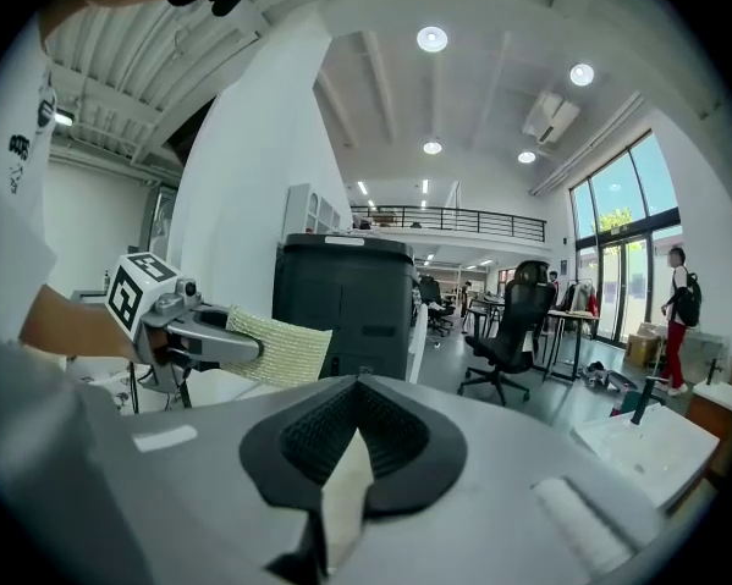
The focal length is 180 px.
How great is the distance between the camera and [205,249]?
37.8 cm

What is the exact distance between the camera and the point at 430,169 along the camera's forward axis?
4.851 metres

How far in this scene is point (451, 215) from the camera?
525.5 cm

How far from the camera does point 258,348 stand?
0.175 m

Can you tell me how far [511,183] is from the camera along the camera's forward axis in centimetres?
443.1

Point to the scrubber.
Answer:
[284, 351]

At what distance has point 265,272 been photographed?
55.3 centimetres

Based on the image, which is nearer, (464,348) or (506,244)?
(464,348)

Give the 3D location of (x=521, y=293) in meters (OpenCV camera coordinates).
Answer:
(1.076, 0.017, 1.072)

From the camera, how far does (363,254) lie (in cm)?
62.1

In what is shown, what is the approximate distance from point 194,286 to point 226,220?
0.337 m

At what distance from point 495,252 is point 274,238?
629.4cm

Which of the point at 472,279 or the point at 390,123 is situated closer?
the point at 390,123

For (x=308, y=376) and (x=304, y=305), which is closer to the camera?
(x=308, y=376)

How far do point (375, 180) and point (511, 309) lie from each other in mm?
5630

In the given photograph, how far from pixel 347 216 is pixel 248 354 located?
131.85 inches

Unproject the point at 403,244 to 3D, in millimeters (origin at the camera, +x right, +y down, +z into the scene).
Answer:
(126, -157, 592)

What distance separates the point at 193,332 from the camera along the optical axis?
0.460ft
